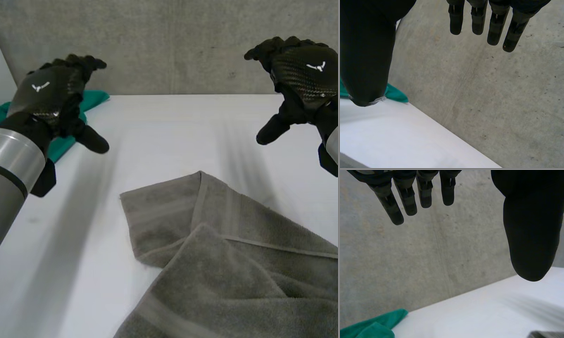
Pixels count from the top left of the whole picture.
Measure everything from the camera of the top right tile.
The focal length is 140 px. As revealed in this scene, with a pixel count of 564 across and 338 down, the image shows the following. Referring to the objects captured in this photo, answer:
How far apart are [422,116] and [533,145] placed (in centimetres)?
52.2

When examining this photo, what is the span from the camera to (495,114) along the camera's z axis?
63.1cm

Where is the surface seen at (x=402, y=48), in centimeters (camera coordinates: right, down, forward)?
(-31.3, -21.9, 88.6)

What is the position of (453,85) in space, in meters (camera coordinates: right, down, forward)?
(0.015, 0.012, 0.725)

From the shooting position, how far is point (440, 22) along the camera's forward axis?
2.579 feet

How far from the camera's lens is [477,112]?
2.179 feet

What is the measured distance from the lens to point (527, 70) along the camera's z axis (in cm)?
59.3

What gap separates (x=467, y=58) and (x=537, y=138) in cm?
46.9

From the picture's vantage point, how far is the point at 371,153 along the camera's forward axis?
0.355 meters

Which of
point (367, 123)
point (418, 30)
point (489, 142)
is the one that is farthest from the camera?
point (418, 30)

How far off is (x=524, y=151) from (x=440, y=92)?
47.0 centimetres

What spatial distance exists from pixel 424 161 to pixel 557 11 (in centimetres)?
76.1

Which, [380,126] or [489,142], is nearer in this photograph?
[380,126]

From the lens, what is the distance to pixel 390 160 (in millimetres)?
361

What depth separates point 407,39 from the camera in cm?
87.5

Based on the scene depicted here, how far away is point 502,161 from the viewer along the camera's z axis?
60.3 centimetres

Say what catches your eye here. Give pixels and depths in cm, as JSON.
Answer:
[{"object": "green cloth", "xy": [394, 94], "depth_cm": 73.9}]
